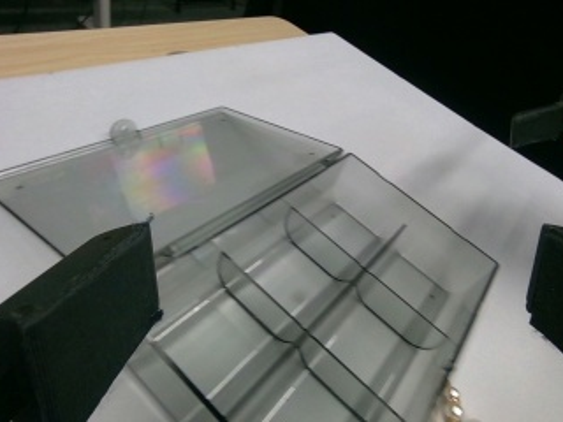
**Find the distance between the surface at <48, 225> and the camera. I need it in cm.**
Depth: 21.5 centimetres.

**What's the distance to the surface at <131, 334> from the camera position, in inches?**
Maybe 3.0 inches.

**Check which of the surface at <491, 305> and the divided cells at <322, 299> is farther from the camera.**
The surface at <491, 305> is further.

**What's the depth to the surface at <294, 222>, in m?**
I'd say 0.267 metres.

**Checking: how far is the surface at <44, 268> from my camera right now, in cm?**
The depth is 19.9 centimetres.

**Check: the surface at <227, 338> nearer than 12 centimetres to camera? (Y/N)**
N

